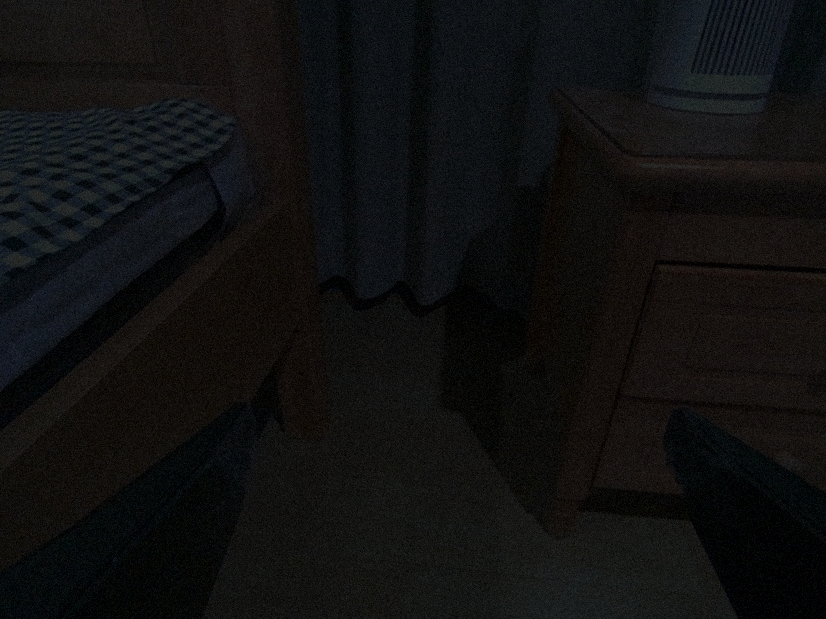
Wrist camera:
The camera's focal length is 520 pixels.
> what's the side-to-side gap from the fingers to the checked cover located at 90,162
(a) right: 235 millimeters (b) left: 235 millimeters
b
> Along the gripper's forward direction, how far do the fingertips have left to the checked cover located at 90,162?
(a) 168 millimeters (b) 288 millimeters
b
